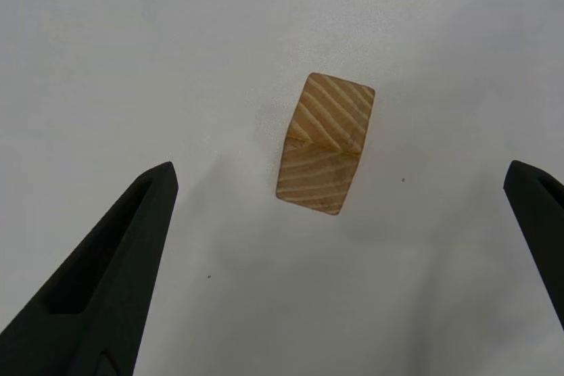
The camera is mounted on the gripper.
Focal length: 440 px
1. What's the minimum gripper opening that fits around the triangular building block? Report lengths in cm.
2.4
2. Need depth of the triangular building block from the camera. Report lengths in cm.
13.7
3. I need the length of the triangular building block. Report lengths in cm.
4.8
